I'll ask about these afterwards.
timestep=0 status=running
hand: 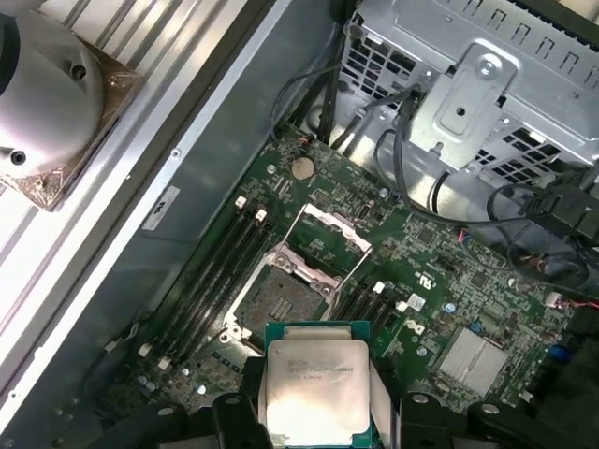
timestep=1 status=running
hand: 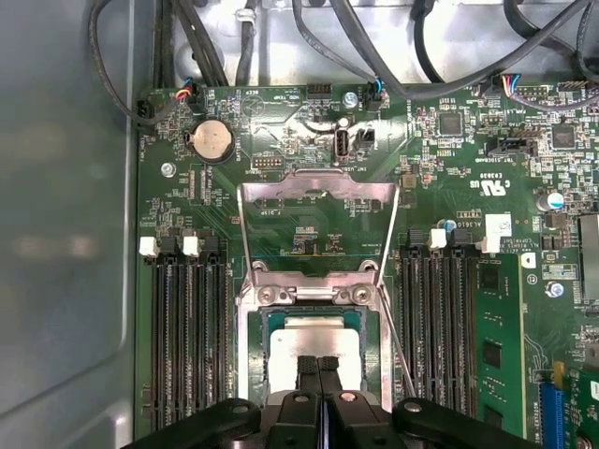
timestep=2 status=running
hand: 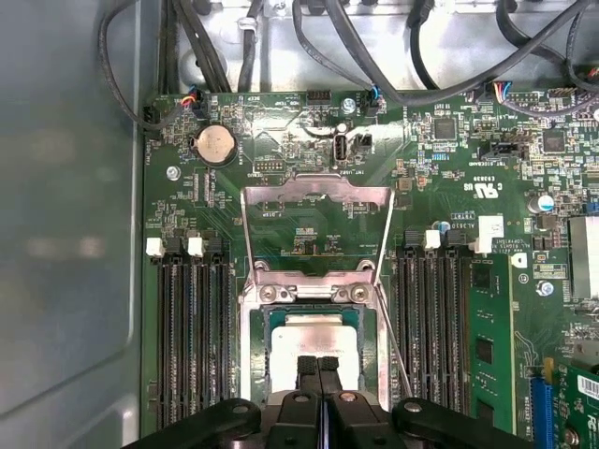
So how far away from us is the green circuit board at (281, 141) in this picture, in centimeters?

20.0 cm.

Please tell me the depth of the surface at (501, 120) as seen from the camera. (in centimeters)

19.8 cm.

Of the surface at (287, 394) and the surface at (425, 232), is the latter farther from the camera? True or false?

True.

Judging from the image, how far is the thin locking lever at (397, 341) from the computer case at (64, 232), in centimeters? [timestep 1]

15.3 cm.

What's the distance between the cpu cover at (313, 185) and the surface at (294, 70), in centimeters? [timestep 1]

7.4 cm.

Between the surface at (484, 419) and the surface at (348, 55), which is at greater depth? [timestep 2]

The surface at (348, 55).

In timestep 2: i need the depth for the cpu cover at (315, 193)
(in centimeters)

19.3 cm.

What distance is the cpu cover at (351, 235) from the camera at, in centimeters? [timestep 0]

31.3 cm.

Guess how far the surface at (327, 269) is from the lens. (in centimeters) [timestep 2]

19.4 cm.

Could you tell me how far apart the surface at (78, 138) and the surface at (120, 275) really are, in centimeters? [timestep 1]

6.7 cm.

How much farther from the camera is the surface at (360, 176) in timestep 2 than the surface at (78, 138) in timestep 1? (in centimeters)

5.1 cm.

